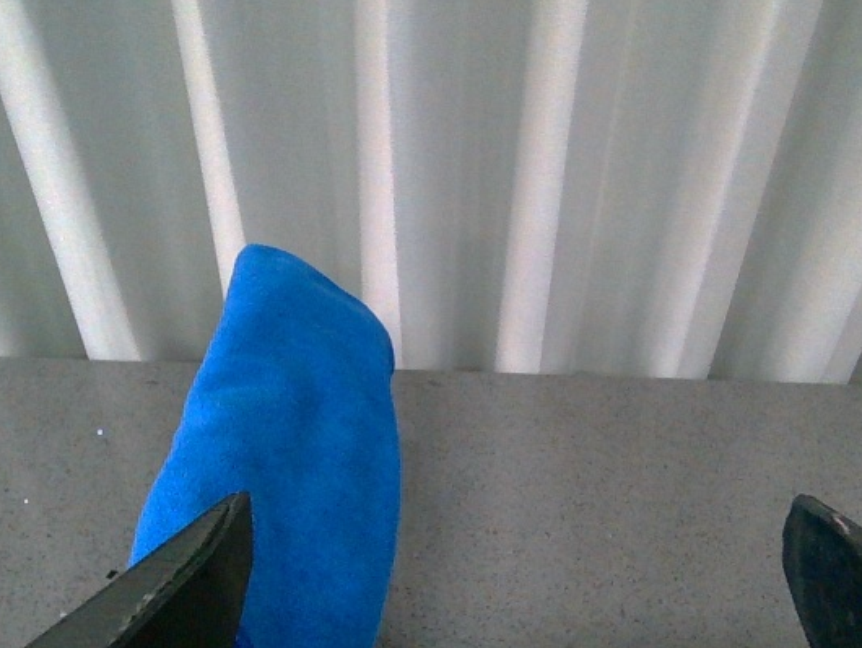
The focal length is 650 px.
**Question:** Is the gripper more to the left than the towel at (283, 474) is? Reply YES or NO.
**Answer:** NO

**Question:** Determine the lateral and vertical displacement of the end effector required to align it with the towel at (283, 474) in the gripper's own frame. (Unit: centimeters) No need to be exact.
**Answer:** Shift 9 cm to the left and 12 cm down.

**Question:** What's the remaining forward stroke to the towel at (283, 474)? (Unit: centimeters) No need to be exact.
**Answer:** About 17 cm, forward only.

